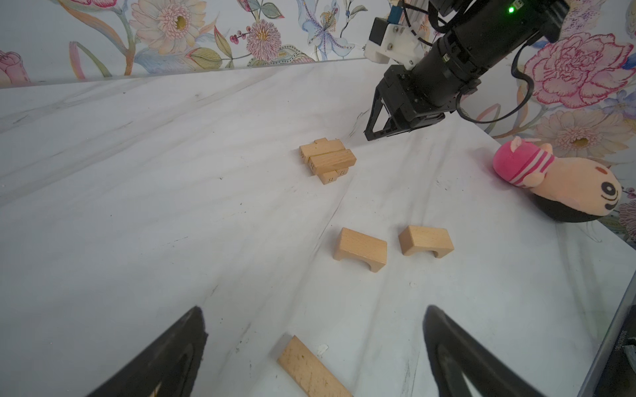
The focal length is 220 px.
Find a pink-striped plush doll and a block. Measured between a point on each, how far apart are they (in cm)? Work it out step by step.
Pink-striped plush doll: at (575, 186), depth: about 35.9 cm
Block: at (356, 245), depth: about 27.2 cm
Difference in the image plane: about 37.5 cm
Depth difference = 35.9 - 27.2 = 8.7 cm
Straight-line distance = sqrt(difference in the image plane^2 + depth difference^2) = sqrt(37.5^2 + 8.7^2) = 38.5 cm
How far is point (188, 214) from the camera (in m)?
0.286
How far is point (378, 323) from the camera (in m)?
0.254
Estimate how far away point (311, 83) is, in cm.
53.2
